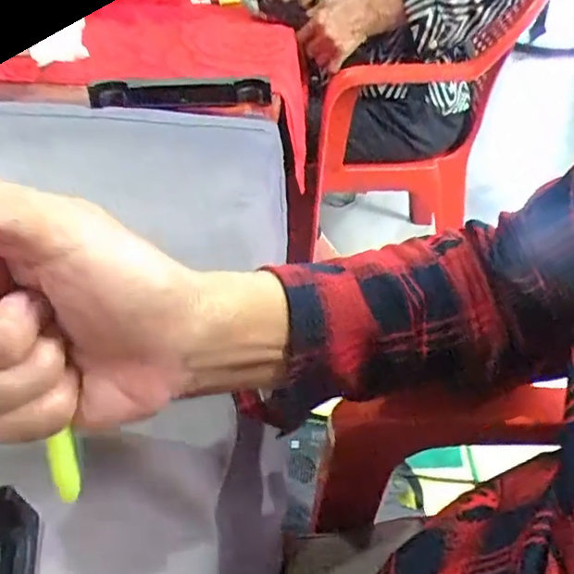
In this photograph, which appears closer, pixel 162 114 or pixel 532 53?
pixel 162 114

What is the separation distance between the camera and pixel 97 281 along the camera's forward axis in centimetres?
18.6

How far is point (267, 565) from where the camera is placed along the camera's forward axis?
363 mm

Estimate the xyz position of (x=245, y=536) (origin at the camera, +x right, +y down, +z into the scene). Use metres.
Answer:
(-0.026, 0.158, 0.369)

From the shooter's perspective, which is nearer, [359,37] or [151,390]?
[151,390]

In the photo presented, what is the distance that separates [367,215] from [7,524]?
1340 millimetres

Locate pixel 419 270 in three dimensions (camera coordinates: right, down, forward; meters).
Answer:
(0.069, -0.008, 0.301)

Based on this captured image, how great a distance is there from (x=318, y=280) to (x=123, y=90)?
1.505 ft

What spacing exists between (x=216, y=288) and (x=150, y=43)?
0.639 metres

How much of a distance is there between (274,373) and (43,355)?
0.328 ft

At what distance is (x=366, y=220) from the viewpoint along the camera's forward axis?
1.528 m

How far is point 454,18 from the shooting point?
33.37 inches

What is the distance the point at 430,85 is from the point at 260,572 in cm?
74.1

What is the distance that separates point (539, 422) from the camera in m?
0.354

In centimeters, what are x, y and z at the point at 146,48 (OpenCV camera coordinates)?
(-18.5, -31.5, 76.9)

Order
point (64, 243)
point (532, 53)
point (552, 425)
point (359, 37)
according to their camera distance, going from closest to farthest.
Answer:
point (64, 243) < point (552, 425) < point (359, 37) < point (532, 53)

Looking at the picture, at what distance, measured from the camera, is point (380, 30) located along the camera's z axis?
0.871m

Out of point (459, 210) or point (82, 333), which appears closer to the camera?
point (82, 333)

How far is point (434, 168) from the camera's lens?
1035 millimetres

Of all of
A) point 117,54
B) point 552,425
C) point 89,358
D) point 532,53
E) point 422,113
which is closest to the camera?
point 89,358

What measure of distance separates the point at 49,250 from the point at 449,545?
0.821ft

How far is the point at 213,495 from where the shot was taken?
11.35 inches

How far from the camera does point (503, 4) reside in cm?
80.8
